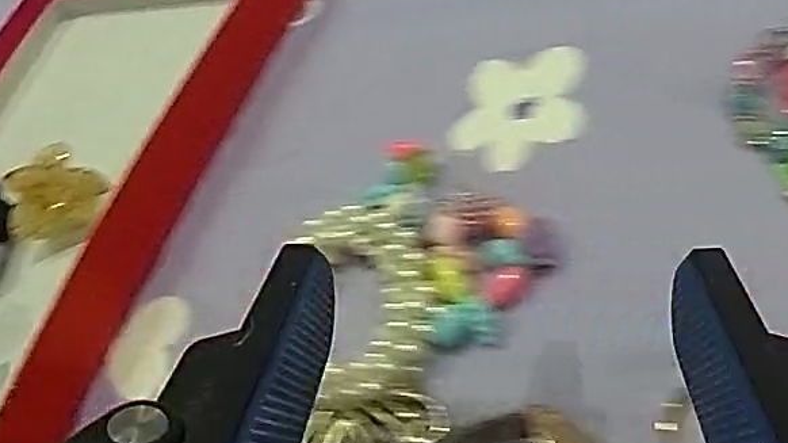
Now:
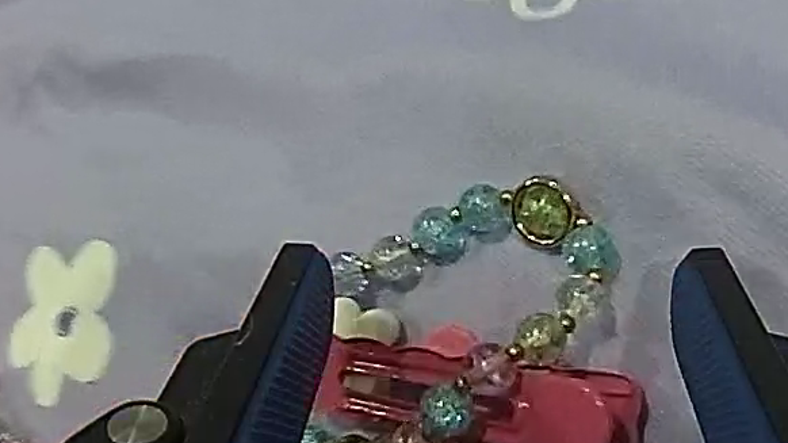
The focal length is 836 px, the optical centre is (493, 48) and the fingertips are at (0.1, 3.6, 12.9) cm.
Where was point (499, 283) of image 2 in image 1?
out of view
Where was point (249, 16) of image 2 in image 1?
out of view
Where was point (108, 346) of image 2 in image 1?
[582, 118]
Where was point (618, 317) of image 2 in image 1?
out of view
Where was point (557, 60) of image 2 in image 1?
out of view
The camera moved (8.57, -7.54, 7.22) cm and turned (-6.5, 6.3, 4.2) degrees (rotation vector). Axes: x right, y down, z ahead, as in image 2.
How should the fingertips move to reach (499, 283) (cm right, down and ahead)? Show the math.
Match in image 1: out of view, so can't triangulate
Estimated depth ~ 13.9 cm
Right of the camera = (x - centre x) * depth / focal length = (499 - 493) * 13.9 / 836 = 0.1 cm
Down from the camera = (y - centre y) * depth / focal length = (283 - 48) * 13.9 / 836 = 3.9 cm
Offset = (right, down, depth) - fingertips = (0.1, 3.9, 13.9) - (0.1, 3.6, 12.9) = (0.0, 0.3, 1.0) cm
If I closed now, would that point be between the fingertips? maybe
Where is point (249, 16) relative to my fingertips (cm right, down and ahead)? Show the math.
Match in image 1: out of view, so can't triangulate
Estimated depth ~ 19.3 cm
Right of the camera ~ -5.8 cm
Down from the camera ~ -0.8 cm
Offset = (right, down, depth) - fingertips = (-5.8, -0.8, 19.3) - (0.1, 3.6, 12.9) = (-5.9, -4.4, 6.4) cm
If I closed now, would that point be between the fingertips? no
